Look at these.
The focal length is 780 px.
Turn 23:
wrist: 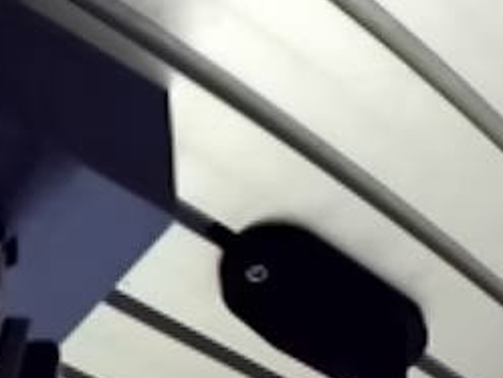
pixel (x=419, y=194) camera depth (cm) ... 29
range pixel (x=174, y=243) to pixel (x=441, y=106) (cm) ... 11
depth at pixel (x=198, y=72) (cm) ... 26
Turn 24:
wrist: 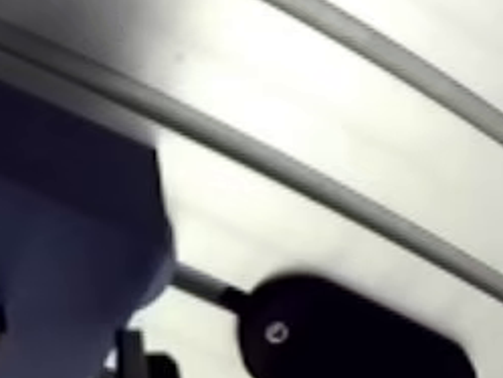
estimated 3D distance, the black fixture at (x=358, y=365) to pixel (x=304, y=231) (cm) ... 5
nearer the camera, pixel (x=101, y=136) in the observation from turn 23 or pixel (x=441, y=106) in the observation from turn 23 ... pixel (x=101, y=136) in the observation from turn 23
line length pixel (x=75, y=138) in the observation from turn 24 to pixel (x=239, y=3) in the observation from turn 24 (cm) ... 6
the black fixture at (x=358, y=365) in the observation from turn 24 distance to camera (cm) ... 26
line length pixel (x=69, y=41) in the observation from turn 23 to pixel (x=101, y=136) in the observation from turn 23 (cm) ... 5
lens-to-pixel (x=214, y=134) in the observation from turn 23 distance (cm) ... 27
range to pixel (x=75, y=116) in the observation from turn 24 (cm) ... 23
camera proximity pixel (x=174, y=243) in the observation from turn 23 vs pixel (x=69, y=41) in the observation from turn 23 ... pixel (x=69, y=41) in the observation from turn 23
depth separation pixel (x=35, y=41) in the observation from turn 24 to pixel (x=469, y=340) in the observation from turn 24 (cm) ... 6
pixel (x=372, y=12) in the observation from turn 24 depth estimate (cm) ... 24
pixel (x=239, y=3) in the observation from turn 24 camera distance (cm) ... 23
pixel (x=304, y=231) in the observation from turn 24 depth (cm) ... 26
